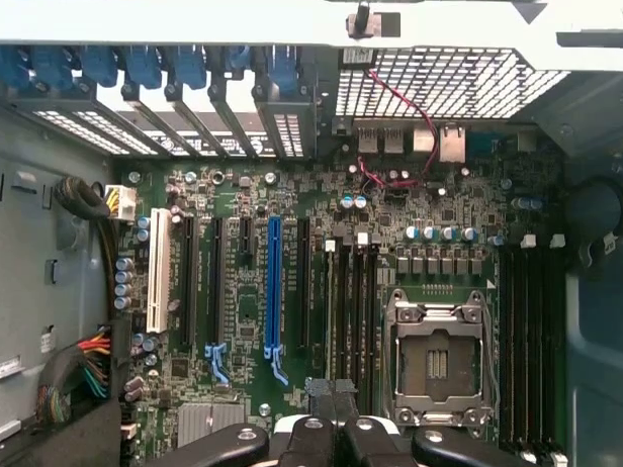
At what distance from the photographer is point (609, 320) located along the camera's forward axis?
24.5cm

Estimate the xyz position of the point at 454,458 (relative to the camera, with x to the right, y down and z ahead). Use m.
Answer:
(0.029, 0.046, 0.080)

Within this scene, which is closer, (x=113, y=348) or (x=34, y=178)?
(x=34, y=178)

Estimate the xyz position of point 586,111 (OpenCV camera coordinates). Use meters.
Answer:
(0.142, -0.063, 0.204)

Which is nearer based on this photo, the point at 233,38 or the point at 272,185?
the point at 233,38

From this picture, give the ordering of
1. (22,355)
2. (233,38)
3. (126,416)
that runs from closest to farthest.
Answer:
(233,38) < (22,355) < (126,416)

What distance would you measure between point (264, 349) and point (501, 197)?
20.3 centimetres

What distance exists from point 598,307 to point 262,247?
228 mm

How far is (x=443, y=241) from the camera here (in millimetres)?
286

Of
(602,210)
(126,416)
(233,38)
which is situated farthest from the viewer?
(126,416)

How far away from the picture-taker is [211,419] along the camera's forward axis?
274 mm

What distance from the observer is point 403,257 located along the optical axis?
0.28m

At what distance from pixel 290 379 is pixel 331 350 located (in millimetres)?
36

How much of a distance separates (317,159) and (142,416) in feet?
0.74

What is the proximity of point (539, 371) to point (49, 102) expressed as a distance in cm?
33.9

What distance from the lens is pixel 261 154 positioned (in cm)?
28.2

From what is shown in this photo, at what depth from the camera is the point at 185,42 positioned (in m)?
0.14

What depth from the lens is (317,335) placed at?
284 millimetres

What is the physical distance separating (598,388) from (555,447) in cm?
5.4

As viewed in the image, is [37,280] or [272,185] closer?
[37,280]

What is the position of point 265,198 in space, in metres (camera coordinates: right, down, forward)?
(-0.034, -0.025, 0.292)

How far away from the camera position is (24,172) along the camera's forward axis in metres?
0.21

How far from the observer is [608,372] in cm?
24.2
